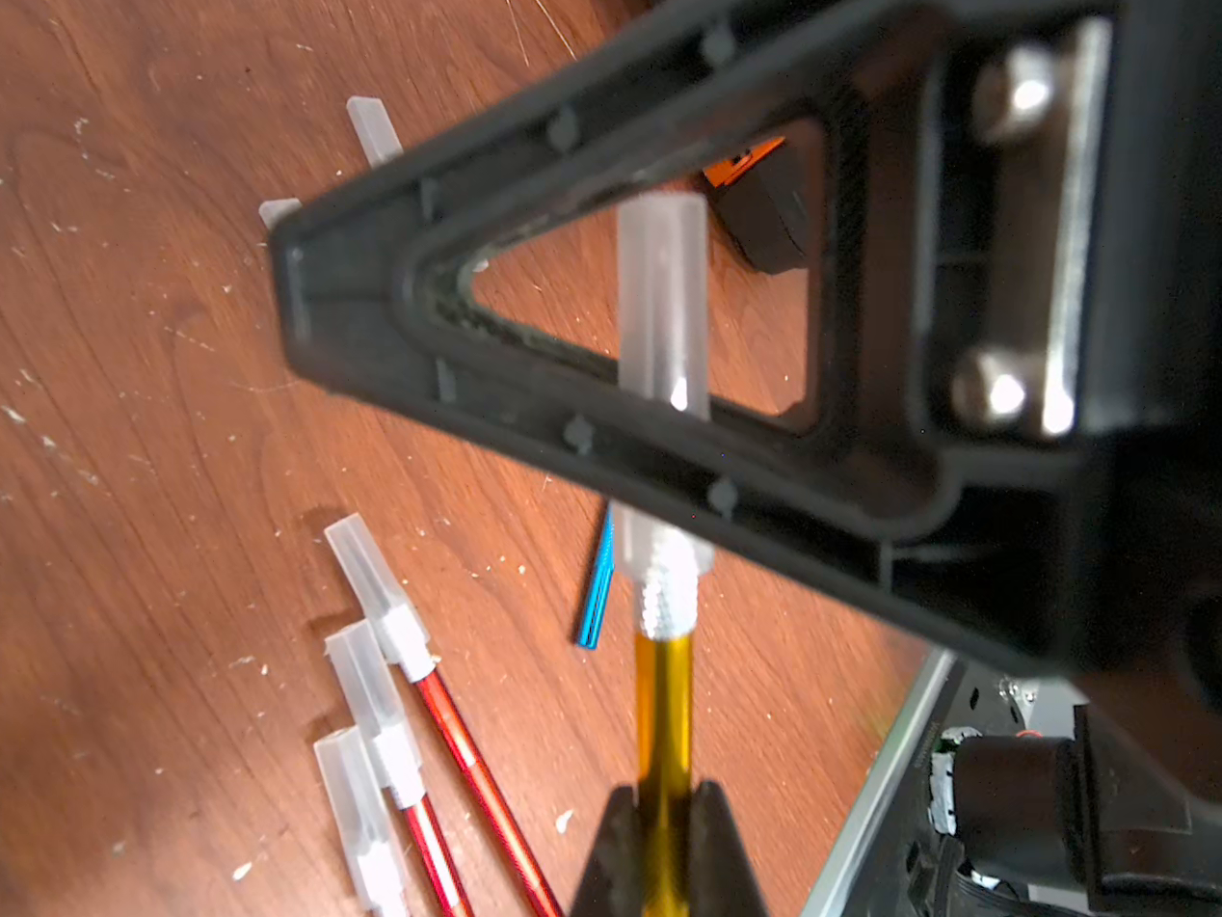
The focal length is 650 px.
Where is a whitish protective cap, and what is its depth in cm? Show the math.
Pixel: (391, 616)
Endpoints: (344, 519), (422, 678)
Span in the image = √((422 - 344)² + (678 - 519)²) = 177 px
True span ≈ 4.7 cm
Distance = focal length × true span / span in the image = 650 × 4.7 / 177 = 17.3 cm
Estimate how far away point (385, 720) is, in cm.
17.3
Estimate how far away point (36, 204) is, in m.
0.160
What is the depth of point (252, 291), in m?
0.187
